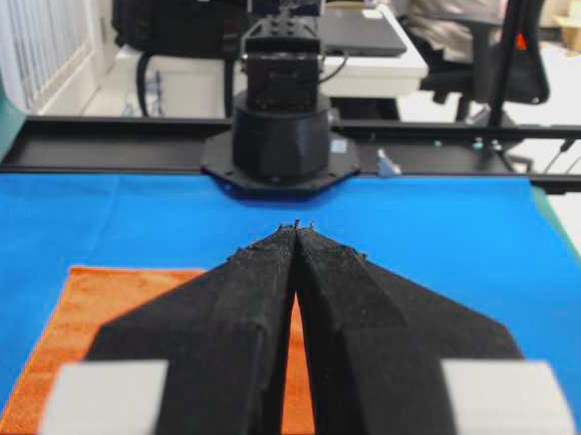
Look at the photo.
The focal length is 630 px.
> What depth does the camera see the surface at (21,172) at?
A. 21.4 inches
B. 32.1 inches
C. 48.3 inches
B
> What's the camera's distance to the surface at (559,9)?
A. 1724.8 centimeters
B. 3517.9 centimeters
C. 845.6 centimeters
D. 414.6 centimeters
D
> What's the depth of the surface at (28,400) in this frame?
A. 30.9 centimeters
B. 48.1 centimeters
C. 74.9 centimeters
B
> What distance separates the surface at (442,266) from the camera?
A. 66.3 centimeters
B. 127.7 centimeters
A
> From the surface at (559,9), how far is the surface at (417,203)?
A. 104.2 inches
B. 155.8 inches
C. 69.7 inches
B
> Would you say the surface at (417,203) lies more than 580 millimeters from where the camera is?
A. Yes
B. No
A
